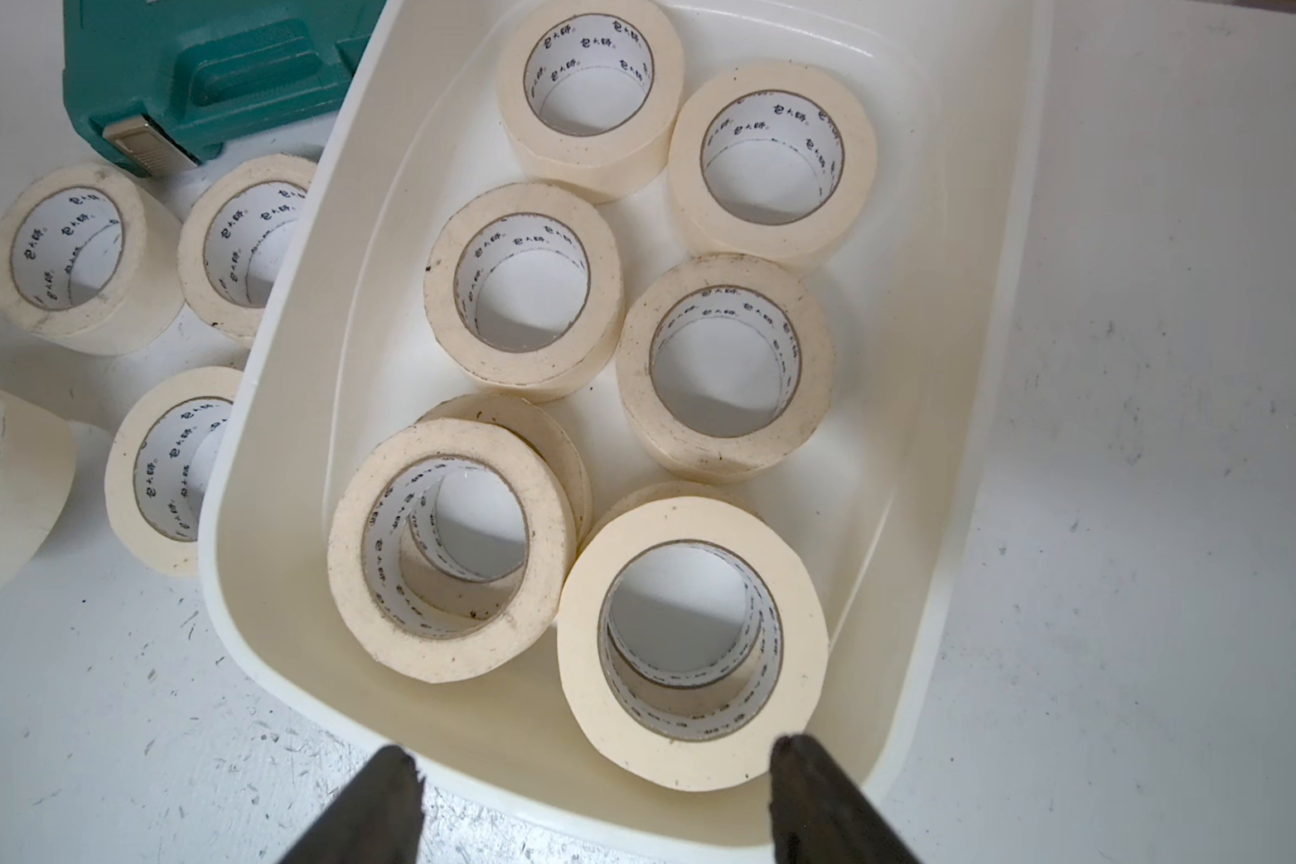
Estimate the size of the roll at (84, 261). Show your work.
Real size ≈ 12.5 cm
Edge pixels: (13, 204), (167, 327)
Size in the image = √((167 - 13)² + (327 - 204)²) = 197 px
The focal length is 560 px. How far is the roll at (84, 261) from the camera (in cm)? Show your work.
Distance from the camera = focal length · real size / size in the image = 560 · 12.5 / 197 = 35.5 cm
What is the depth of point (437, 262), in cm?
33.4
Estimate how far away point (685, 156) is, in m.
0.329
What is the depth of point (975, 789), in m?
0.291
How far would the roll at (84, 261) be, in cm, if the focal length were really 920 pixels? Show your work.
Distance from the camera = focal length · real size / size in the image = 920 · 12.5 / 197 = 58.4 cm
